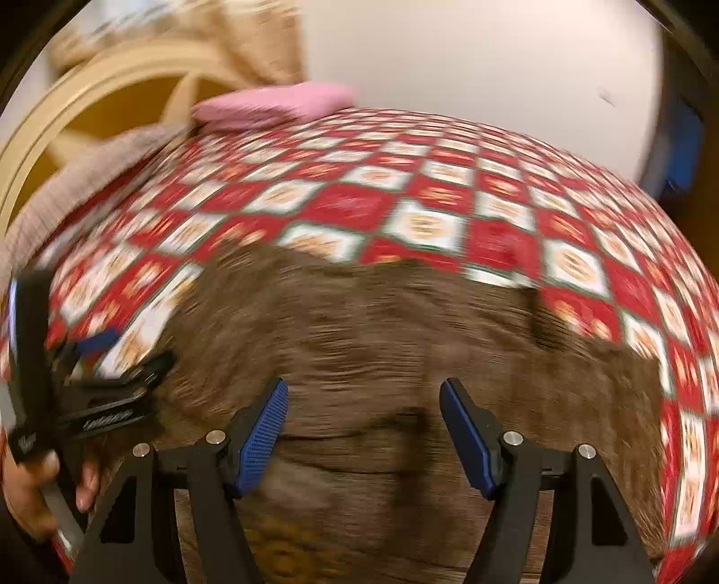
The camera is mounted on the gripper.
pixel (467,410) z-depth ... 8.7 cm
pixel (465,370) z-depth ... 17.0 cm
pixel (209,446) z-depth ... 6.5 cm
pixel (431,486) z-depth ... 12.4 cm
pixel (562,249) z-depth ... 26.9 cm
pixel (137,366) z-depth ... 14.4 cm
